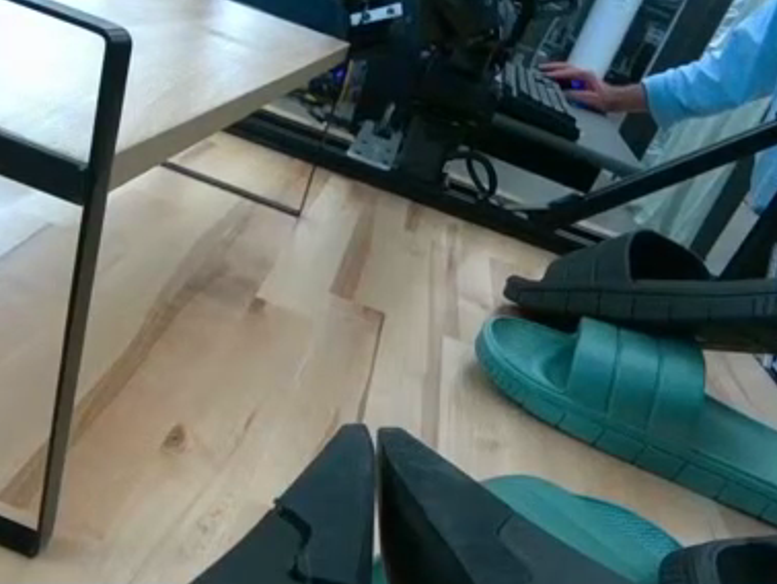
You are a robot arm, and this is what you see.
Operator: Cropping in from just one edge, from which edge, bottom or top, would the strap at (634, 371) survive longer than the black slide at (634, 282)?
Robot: Top
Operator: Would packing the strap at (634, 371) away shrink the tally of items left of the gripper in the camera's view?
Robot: No
